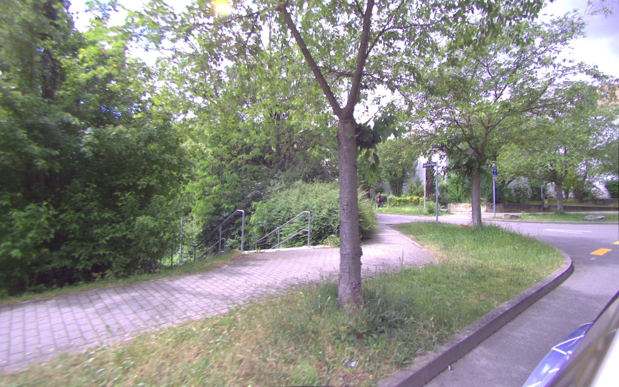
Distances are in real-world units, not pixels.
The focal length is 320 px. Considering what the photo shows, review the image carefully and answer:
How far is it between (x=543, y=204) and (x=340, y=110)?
2991cm

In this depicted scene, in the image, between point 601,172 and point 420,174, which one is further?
point 420,174

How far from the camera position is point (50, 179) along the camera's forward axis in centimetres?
635

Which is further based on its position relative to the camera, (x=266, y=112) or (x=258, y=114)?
(x=258, y=114)

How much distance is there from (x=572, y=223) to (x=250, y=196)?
16.2 metres

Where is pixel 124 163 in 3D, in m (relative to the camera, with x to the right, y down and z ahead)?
(-3.56, -0.51, 6.31)

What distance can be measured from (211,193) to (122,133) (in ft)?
27.8

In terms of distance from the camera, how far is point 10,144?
4710 millimetres

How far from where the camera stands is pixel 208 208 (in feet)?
53.4

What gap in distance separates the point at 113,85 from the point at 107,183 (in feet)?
9.92

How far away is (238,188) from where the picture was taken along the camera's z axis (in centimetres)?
1573

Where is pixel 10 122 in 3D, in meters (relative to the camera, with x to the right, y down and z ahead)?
(-4.30, -0.95, 4.68)

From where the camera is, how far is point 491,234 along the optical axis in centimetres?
849

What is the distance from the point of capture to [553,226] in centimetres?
1465

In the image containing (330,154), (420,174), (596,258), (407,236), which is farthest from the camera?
(420,174)

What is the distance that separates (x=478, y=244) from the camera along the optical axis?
8085 millimetres

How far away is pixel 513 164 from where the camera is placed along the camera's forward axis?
19.6 m

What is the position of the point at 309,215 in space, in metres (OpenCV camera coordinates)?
(0.11, 0.77, 10.05)

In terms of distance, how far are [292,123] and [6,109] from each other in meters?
4.51

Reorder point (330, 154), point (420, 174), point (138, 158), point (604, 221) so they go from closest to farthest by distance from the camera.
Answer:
point (138, 158)
point (330, 154)
point (604, 221)
point (420, 174)

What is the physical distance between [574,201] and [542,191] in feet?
8.22

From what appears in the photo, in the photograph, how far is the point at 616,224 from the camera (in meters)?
15.4

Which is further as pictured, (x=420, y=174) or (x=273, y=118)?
(x=420, y=174)
